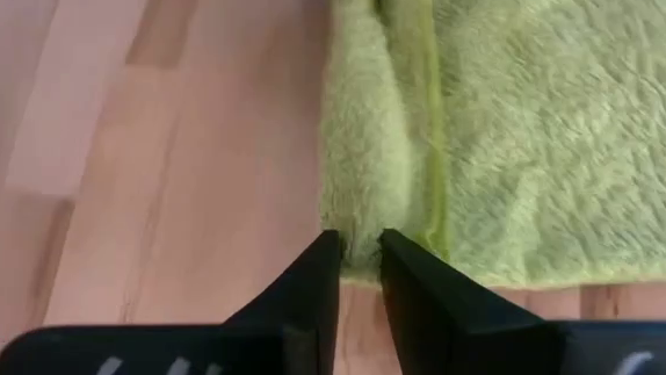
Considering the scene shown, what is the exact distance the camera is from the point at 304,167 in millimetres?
164

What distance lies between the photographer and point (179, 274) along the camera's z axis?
163 millimetres

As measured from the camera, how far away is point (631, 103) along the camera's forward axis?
151mm

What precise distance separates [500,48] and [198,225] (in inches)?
5.93

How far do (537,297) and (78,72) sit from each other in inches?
9.31

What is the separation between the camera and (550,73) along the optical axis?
155 mm

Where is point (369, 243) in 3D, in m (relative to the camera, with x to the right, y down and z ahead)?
(0.010, 0.016, 0.110)

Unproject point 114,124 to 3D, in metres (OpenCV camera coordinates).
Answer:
(-0.107, -0.031, 0.178)

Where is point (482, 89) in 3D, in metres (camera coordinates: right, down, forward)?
(0.061, -0.040, 0.154)

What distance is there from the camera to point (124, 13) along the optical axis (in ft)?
0.619

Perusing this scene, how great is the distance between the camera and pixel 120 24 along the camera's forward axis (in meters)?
0.188

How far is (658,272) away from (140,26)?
0.248 m

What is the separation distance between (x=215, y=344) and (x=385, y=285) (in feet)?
0.219

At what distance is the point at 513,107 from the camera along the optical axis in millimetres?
153

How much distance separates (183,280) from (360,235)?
0.093 metres

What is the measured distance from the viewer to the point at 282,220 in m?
0.162

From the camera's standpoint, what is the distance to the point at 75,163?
177 millimetres

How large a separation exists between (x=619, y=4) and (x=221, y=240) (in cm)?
19.6
